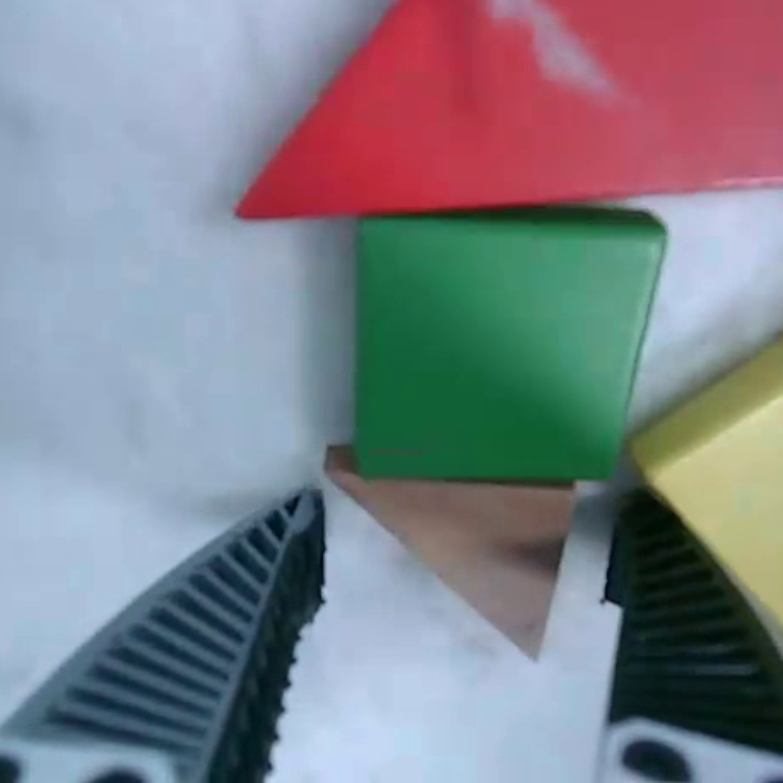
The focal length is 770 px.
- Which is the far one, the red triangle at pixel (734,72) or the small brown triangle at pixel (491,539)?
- the small brown triangle
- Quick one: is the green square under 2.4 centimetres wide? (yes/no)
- no
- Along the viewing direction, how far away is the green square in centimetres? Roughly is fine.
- around 10 centimetres
